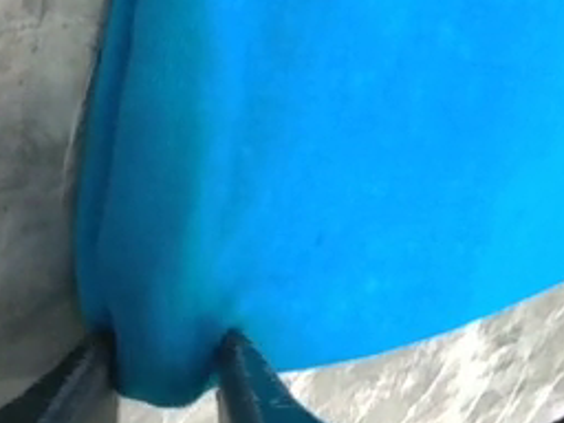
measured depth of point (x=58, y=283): 13.5 centimeters.
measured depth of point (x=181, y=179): 12.7 centimeters.
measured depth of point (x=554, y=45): 18.3 centimeters.
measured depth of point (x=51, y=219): 12.9 centimeters.
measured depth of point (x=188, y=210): 13.0 centimeters.
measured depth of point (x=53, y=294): 13.6 centimeters.
